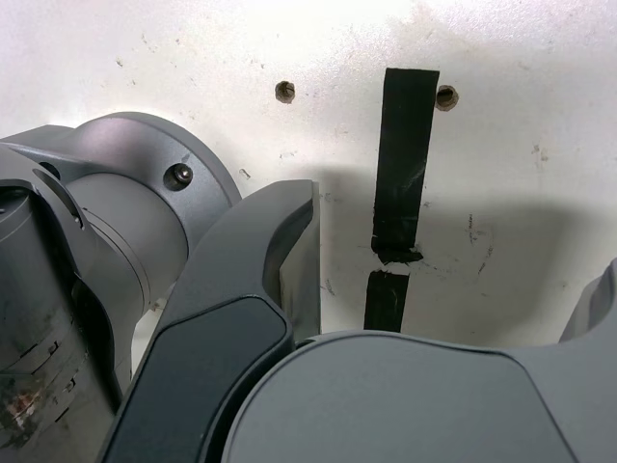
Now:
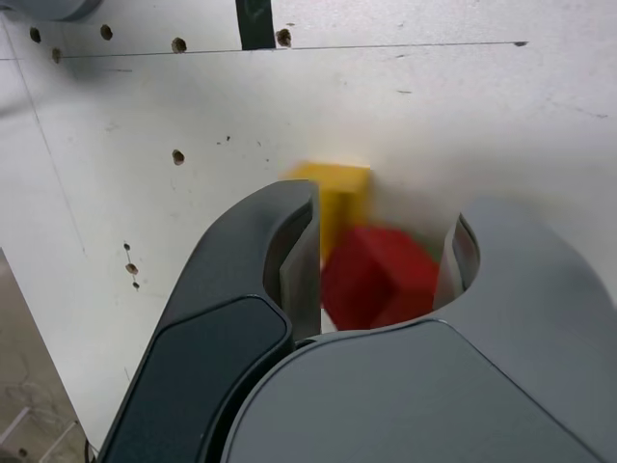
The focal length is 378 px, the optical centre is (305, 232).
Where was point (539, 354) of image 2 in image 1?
out of view
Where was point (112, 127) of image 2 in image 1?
hidden
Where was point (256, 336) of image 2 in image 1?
on the gripper
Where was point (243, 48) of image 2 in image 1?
hidden
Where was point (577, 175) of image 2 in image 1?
out of view
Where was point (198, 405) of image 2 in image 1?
on the gripper
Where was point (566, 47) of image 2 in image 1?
out of view
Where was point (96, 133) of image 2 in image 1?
hidden
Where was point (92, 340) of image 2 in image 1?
out of view
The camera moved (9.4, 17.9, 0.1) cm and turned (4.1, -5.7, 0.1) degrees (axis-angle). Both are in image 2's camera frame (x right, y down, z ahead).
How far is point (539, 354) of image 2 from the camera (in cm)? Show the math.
Match in image 1: out of view, so can't triangulate
Estimated depth ≈ 5.8 cm
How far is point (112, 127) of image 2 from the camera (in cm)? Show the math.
Match in image 1: hidden, so can't triangulate
Estimated depth ≈ 25.1 cm
